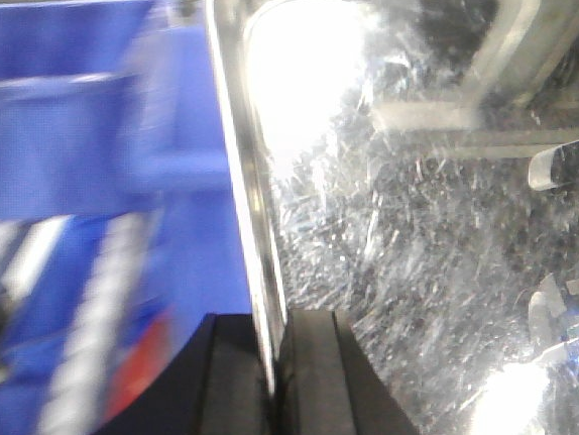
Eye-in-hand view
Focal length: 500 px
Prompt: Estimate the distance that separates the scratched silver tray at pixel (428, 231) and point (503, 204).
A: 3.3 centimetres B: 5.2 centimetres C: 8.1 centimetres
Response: A

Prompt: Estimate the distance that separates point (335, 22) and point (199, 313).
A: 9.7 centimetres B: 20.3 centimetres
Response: B

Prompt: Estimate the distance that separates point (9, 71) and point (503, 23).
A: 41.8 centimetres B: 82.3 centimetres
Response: B

